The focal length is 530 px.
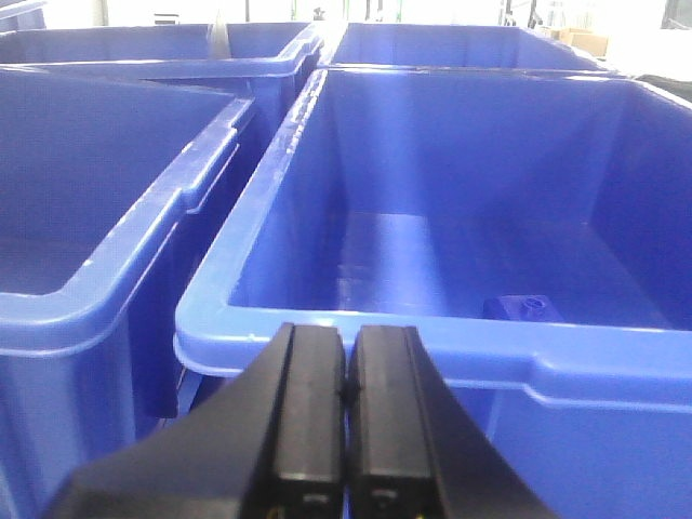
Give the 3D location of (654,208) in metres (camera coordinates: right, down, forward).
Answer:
(0.297, -0.025, 0.502)

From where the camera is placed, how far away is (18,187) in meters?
0.519

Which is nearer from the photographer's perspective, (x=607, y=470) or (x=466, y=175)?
(x=607, y=470)

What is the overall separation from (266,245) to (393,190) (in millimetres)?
397

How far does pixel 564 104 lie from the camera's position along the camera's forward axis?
0.582 metres

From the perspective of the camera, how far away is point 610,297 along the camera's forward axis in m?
0.501

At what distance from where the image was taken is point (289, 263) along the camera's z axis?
12.96 inches

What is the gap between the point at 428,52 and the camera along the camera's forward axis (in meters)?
1.041

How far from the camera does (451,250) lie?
576 mm

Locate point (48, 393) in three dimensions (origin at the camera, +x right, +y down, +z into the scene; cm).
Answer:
(-10.6, 5.8, 19.9)

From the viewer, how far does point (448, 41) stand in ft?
3.386

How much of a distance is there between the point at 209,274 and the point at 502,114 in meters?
0.473

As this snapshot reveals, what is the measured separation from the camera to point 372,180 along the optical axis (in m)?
0.632

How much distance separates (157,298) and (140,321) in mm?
23

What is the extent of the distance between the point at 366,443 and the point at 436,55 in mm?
1053

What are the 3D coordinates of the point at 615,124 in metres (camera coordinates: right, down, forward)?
(0.304, -0.120, 0.584)

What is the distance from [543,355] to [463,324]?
0.024 metres

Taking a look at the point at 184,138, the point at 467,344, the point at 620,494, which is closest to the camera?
the point at 467,344

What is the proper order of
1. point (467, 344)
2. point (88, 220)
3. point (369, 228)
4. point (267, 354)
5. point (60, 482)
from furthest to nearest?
point (369, 228), point (88, 220), point (60, 482), point (467, 344), point (267, 354)

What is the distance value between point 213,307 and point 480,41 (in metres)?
0.986

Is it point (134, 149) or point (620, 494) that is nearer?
point (620, 494)

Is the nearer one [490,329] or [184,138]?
[490,329]

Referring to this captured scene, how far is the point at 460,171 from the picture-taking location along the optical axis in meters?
0.620
